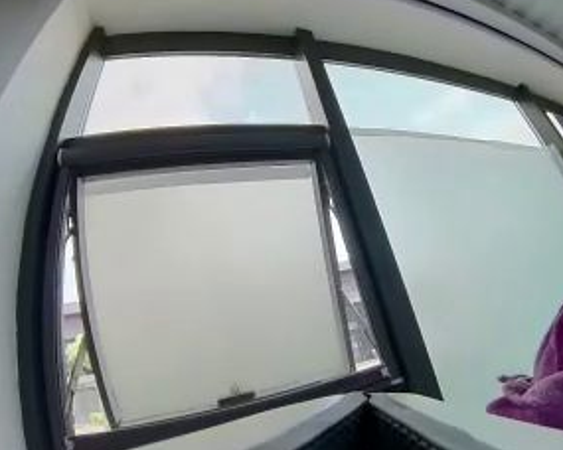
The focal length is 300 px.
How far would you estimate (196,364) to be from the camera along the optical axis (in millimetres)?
818

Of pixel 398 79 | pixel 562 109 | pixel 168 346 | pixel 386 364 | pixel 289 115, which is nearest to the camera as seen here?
pixel 386 364

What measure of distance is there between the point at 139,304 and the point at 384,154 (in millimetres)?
958

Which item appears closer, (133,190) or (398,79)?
(133,190)

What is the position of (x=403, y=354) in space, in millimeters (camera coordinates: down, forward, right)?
(317, 638, 286)

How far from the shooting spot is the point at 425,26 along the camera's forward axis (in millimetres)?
1244

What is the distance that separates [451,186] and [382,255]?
0.591 metres

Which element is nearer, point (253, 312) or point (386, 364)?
point (386, 364)

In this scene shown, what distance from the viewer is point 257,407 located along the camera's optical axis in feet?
1.906

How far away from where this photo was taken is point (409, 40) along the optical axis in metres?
1.323

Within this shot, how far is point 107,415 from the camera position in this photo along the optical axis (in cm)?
73.0

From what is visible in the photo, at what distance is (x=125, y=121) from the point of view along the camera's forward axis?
997 millimetres

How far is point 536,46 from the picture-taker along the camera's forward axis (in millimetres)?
1403

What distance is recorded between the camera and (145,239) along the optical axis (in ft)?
2.877

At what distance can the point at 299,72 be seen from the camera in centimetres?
120.8

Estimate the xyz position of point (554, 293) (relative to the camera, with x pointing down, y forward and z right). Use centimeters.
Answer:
(29.4, 94.9, 119.5)

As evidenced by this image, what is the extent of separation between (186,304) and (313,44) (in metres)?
1.125

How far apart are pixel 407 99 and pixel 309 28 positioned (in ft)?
1.874

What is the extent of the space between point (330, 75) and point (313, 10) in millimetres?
297

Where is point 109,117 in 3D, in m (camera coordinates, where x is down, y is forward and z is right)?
(-0.369, 0.999, -0.602)

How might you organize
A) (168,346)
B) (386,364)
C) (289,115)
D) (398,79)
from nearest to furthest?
(386,364)
(168,346)
(289,115)
(398,79)

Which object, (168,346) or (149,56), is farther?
(149,56)

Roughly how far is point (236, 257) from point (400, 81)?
3.905 ft
